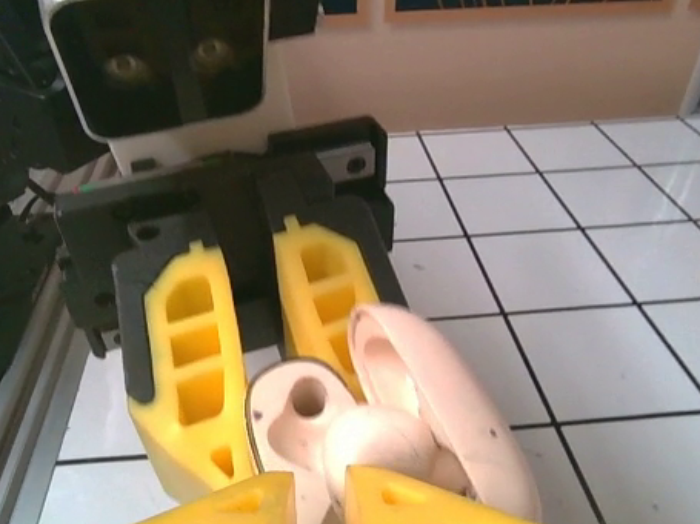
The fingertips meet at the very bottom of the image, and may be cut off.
How should the TCP move vertically in its camera image, up or down, to point straight at the white tile at (x=693, y=515)?
Answer:
Move down in the image.
how far do the fingers have to go forward to get to the white tile at (x=693, y=515)
Measure in centimetres.
Answer:
Estimated 16.0 centimeters.
can u tell if the white tile at (x=693, y=515) is left or right of gripper
Answer:
Going by the photo, right.
